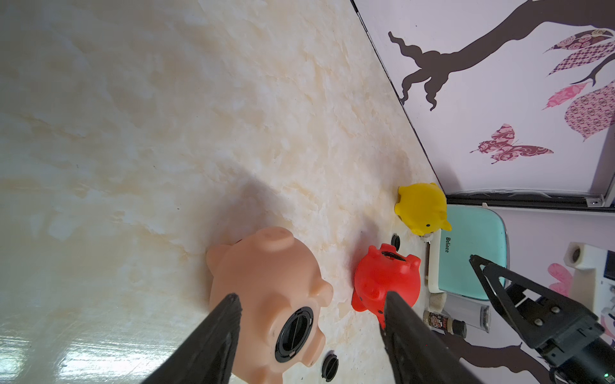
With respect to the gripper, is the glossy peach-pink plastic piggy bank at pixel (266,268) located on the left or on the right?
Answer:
Left for the glossy peach-pink plastic piggy bank at pixel (266,268).
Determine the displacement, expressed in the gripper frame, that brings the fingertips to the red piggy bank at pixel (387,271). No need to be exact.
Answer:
In the end effector's own frame, reaching the red piggy bank at pixel (387,271) takes a move of 131 mm to the right, 196 mm down and 197 mm forward.
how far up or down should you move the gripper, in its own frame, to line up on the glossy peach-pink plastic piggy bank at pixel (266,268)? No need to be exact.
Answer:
For the arm to point straight at the glossy peach-pink plastic piggy bank at pixel (266,268), its up/down shift in the gripper's own frame is 45 mm down.
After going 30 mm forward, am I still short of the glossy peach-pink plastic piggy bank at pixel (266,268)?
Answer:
Yes
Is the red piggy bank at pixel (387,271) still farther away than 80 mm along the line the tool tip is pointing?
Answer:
Yes
